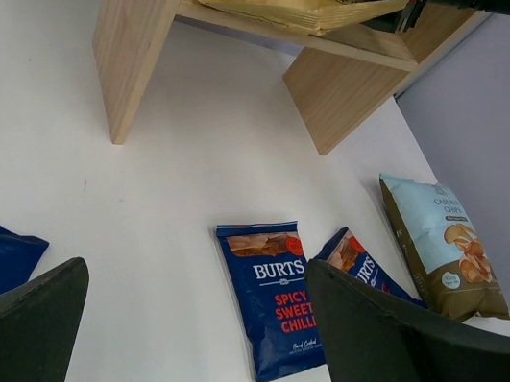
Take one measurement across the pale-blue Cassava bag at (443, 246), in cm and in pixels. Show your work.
Actual size: about 12.8 cm
Endpoints: (407, 261), (476, 233)
Size in pixels = sqrt((476 - 407)^2 + (261 - 233)^2) = 74 px
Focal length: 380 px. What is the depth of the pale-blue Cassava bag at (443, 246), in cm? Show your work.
Depth = focal length * actual size / size in pixels = 380 * 12.8 / 74 = 65.7 cm
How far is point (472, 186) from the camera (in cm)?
84.6
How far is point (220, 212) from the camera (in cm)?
52.3
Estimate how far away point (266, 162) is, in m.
0.614
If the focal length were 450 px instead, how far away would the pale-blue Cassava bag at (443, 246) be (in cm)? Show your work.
Depth = focal length * actual size / size in pixels = 450 * 12.8 / 74 = 77.8 cm
